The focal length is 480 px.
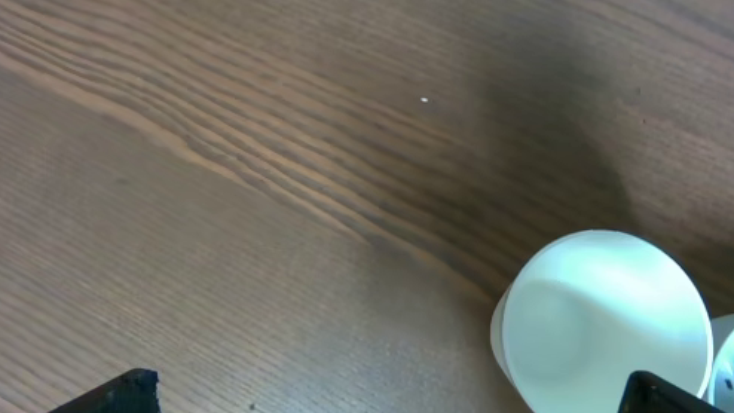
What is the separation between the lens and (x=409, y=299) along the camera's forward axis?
0.263 meters

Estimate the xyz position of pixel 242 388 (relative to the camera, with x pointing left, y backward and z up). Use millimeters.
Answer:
(66, -256, -97)

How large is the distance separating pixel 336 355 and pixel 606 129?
20.4 centimetres

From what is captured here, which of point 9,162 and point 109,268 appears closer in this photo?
point 109,268

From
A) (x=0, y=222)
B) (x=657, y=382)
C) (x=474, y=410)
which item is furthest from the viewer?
(x=0, y=222)

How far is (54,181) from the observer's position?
29.5 centimetres

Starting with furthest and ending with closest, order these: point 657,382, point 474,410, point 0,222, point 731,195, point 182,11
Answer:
point 182,11
point 0,222
point 731,195
point 474,410
point 657,382

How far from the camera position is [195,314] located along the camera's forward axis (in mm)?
268

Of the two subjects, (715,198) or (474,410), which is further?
(715,198)

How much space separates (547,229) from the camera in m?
0.268

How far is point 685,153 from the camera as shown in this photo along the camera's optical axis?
0.275 m

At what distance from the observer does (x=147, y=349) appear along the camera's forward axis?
26.4 cm

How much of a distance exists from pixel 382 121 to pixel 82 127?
18.5cm

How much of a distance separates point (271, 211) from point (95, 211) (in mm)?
105

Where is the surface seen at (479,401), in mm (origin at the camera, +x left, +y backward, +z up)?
(-59, -246, -102)

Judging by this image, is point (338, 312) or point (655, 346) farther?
point (338, 312)

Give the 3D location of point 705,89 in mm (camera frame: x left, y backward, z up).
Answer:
(-204, -285, 70)

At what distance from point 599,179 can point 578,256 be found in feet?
0.323

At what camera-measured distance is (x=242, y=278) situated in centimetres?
27.2

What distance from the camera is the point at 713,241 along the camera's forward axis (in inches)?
10.26

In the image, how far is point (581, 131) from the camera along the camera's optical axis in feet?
0.928

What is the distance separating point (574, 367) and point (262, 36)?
0.269 m

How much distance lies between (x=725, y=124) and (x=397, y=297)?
220 mm
